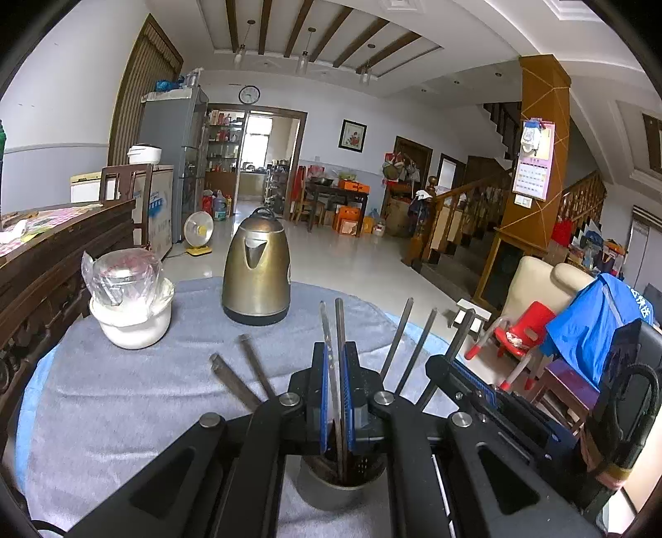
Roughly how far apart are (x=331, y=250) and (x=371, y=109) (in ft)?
9.893

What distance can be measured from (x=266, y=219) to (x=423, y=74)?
366.4 cm

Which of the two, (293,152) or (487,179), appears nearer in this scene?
(487,179)

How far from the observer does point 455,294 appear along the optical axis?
92.67 inches

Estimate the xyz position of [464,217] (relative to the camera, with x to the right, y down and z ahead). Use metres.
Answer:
(1.791, -0.886, 2.994)

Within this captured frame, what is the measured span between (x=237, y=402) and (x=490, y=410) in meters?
0.327

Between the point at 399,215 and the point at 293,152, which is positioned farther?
the point at 399,215

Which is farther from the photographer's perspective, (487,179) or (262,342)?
(487,179)

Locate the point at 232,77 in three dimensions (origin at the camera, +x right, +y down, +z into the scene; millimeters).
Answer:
(-1638, -3452, 2950)

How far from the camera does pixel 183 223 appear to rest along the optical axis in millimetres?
2488

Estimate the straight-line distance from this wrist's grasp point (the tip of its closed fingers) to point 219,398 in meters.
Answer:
0.285

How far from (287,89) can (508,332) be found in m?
4.554

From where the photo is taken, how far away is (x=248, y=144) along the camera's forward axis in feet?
12.662

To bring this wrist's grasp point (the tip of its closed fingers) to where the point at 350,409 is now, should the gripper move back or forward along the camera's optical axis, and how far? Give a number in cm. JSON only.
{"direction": "back", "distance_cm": 5.2}

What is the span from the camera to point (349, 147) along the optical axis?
4145 millimetres

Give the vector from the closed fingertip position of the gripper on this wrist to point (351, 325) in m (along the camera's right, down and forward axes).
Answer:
(0.046, 0.059, 0.433)

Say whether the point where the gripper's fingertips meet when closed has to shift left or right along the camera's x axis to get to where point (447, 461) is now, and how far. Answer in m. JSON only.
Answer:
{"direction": "right", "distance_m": 0.036}

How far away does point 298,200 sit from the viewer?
4226mm

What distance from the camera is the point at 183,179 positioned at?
2182 mm

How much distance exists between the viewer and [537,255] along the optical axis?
1.491 m

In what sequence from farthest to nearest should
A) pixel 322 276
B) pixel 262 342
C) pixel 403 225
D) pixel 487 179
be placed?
1. pixel 403 225
2. pixel 487 179
3. pixel 322 276
4. pixel 262 342

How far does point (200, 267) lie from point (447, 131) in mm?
5378

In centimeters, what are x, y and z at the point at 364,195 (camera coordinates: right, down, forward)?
(55.1, -142.2, 389.6)

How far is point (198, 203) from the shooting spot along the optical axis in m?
3.164

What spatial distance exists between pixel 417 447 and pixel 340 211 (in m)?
4.249

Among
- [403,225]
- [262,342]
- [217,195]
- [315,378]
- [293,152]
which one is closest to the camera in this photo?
[315,378]

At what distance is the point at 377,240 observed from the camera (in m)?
4.108
